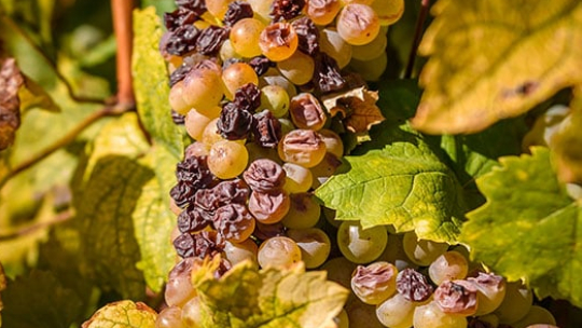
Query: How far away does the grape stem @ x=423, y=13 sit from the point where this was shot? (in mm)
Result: 404 millimetres.
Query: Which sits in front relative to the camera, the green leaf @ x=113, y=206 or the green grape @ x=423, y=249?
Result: The green grape.
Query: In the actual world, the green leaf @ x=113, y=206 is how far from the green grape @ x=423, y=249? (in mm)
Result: 131 millimetres.
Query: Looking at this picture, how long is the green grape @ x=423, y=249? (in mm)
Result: 12 millimetres.
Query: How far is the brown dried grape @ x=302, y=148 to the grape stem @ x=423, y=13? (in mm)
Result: 81 millimetres.
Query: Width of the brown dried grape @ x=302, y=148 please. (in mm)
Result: 10 millimetres.
